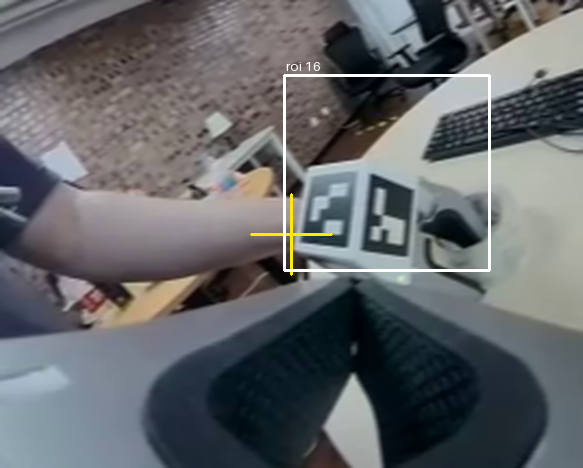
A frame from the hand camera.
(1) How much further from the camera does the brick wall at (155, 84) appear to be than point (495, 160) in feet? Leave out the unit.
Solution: 6.8
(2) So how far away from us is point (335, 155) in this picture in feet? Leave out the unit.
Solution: 10.8
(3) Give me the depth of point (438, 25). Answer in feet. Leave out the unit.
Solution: 6.1
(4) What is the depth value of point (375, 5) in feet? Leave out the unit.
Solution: 12.3
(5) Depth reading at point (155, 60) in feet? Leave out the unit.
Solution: 8.2
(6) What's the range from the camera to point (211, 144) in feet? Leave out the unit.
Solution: 9.2
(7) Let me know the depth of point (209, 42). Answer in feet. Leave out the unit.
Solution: 9.1
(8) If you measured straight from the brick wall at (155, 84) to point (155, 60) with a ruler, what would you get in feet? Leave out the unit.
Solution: 0.7
